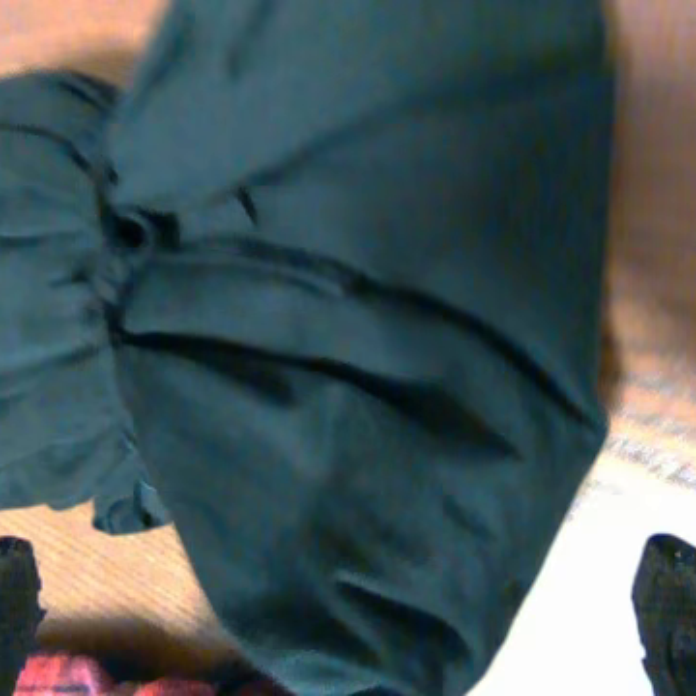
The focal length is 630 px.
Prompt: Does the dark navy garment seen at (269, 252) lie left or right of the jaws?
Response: left

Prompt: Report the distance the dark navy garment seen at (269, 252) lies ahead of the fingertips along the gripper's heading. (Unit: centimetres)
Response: 11.5 cm

